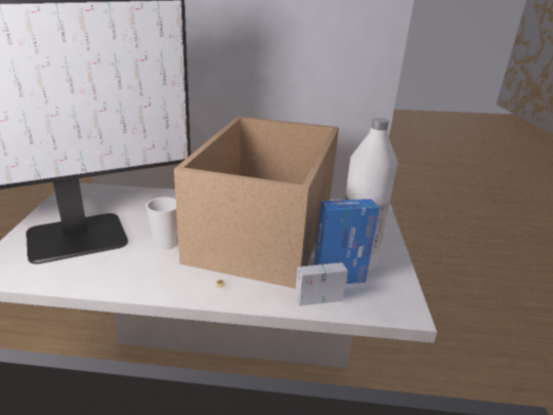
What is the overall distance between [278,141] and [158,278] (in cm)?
48.0

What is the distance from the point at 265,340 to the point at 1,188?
120.9 centimetres

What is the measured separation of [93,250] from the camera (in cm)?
99.4

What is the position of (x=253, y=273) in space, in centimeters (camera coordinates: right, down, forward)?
(-4.7, 13.4, 94.2)

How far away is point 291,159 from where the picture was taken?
121.4 cm

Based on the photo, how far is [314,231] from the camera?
1038 millimetres

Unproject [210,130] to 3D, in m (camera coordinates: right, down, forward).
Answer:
(-0.208, -0.240, 1.462)

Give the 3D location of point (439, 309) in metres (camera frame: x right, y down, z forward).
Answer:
(0.766, 0.486, 2.261)

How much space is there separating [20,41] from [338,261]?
2.395 feet

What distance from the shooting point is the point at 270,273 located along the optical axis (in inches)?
36.63

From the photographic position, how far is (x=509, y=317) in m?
2.248

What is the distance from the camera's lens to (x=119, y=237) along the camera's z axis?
104.8cm

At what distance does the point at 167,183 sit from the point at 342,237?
82.8 centimetres

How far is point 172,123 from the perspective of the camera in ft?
3.415

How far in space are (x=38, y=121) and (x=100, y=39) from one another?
206 millimetres

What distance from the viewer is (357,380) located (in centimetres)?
182.8

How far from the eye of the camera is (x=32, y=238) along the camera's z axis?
102.2 centimetres
